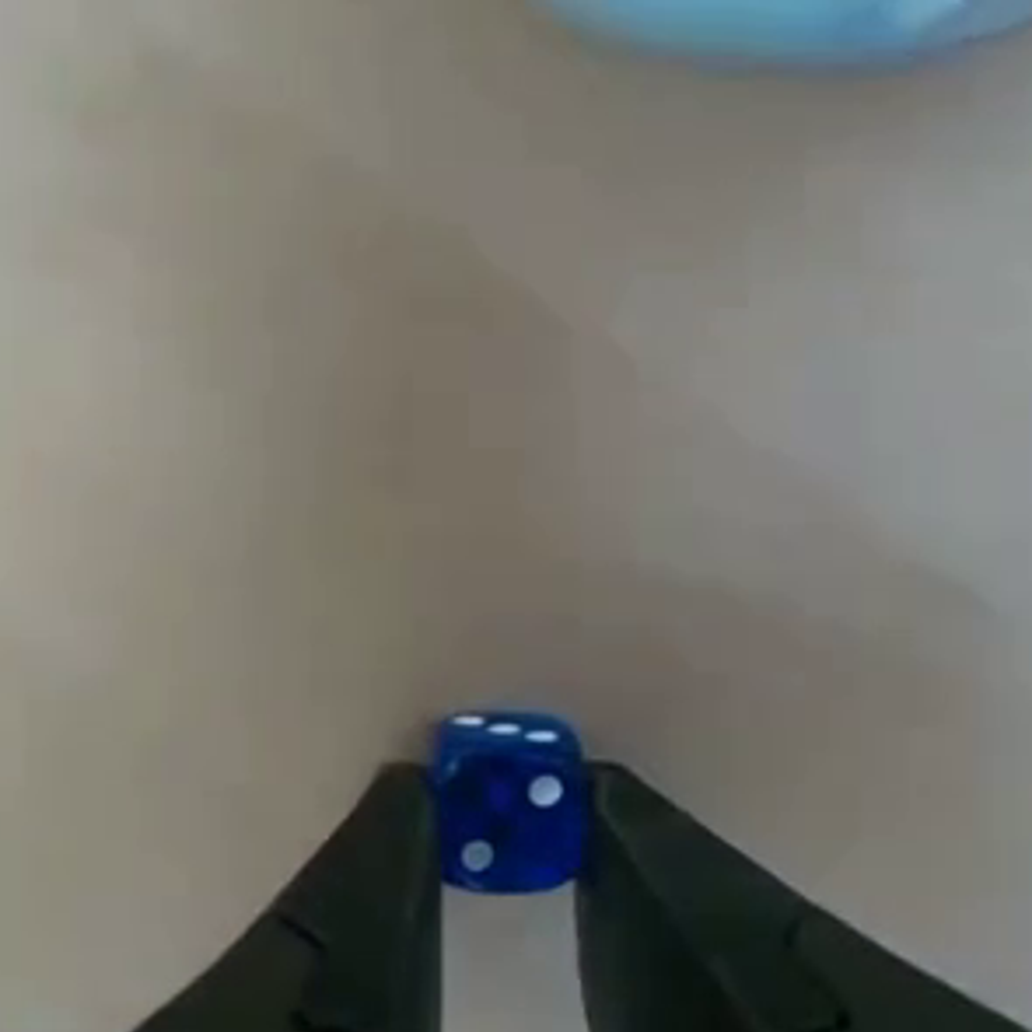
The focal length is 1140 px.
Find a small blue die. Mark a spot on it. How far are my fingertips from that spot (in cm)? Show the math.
Where the fingertips would meet: at (519, 819), depth ≈ 10.9 cm
Small blue die: at (509, 753), depth ≈ 10.0 cm
Forward = object depth - fingertip depth = 10.0 - 10.9 = -0.9 cm
Right of the fingertips ≈ -0.2 cm
Down from the fingertips ≈ -0.7 cm
Total distance = √(forward² + right² + down²) = √((-0.9)² + (-0.2)² + (-0.7)²) = 1.2 cm
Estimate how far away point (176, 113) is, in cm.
9.8
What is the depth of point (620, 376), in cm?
10.2
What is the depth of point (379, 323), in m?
0.101
